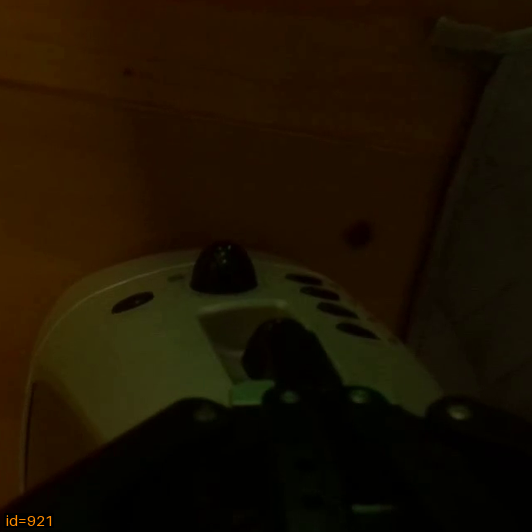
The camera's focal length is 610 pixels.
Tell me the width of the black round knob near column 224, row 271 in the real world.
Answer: 0.9 in
